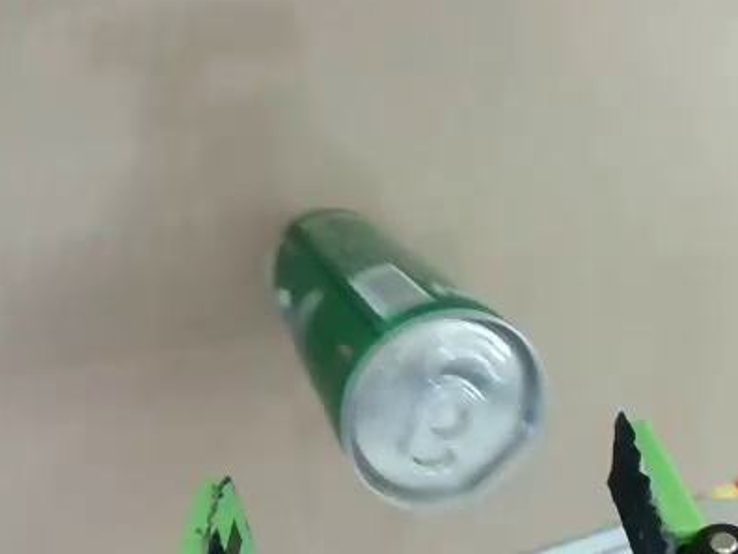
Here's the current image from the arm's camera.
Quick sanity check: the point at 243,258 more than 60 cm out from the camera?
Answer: nope
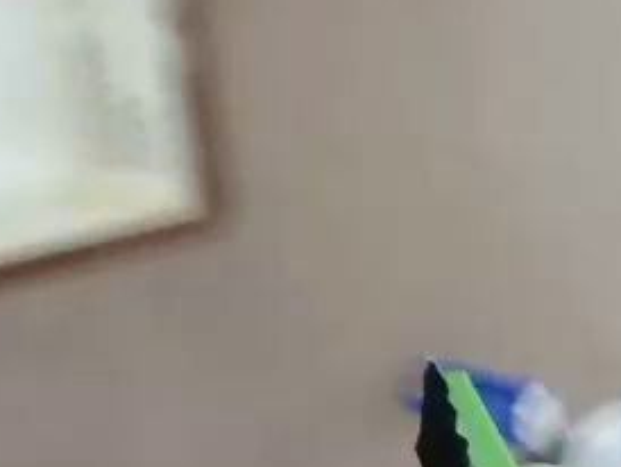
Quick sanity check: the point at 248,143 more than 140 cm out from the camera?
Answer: nope
